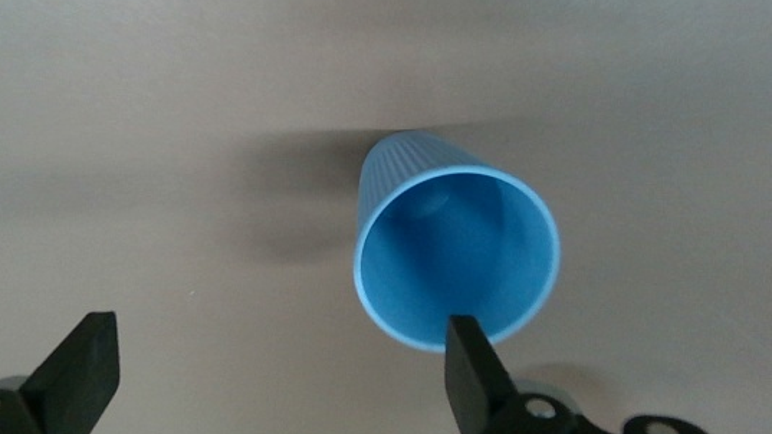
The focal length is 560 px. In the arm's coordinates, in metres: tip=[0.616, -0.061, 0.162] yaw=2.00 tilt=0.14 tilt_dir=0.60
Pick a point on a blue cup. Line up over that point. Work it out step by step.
Blue cup: at (457, 239)
Spot straight below the gripper: (291, 177)
Offset right in the picture ≈ 0.090 m
Offset up in the picture ≈ -0.027 m
Picture right, in the arm's axes = (cos(yaw), sin(yaw)) = (cos(2.00), sin(2.00)) = (-0.416, 0.909)
Picture up, in the arm's axes = (-sin(yaw), cos(yaw)) = (-0.909, -0.416)
Move = offset right × picture right + offset up × picture up = 0.090 × (-0.416, 0.909) + (-0.027) × (-0.909, -0.416) = (-0.013, 0.093) m
Target = tip + move = (0.616, -0.061) + (-0.013, 0.093) = (0.603, 0.032) m
Distance to move = √((-0.013)² + 0.093²) = 0.094 m
Lined up to begin with (within 0.02 m)? 0.094 ≥ 0.02, so no
